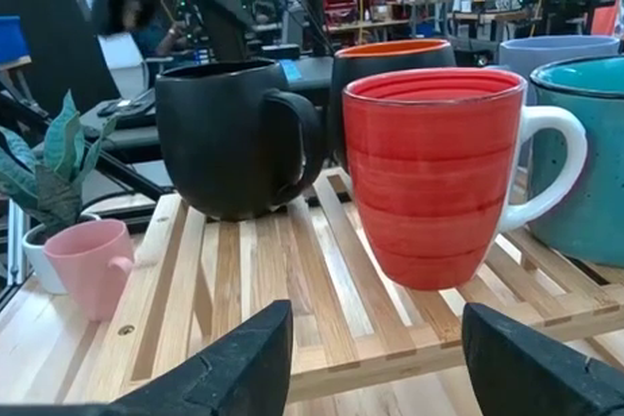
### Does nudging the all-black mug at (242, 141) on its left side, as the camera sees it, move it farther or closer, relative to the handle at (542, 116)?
Closer

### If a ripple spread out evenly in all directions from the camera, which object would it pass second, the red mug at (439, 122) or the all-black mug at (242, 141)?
The all-black mug

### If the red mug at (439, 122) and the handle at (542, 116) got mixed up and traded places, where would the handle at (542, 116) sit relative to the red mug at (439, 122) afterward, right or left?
Left

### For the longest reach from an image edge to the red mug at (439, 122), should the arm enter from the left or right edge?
Left

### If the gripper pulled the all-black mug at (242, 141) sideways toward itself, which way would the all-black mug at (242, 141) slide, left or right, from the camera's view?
Right

